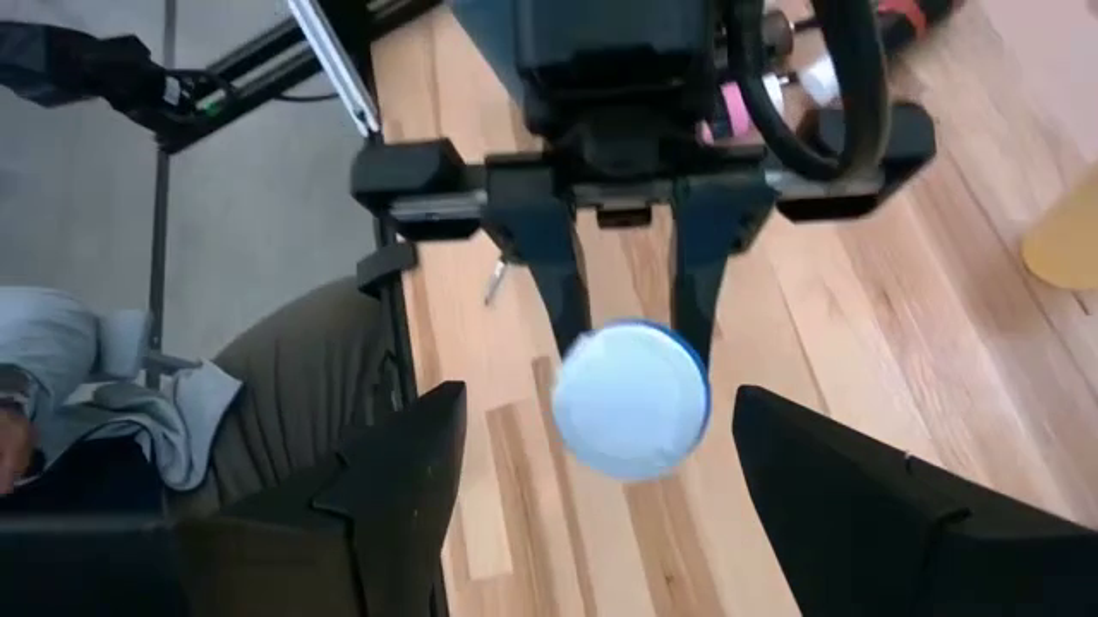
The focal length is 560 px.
How broad is the white cap located at (630, 393) in m? Answer: About 0.028 meters.
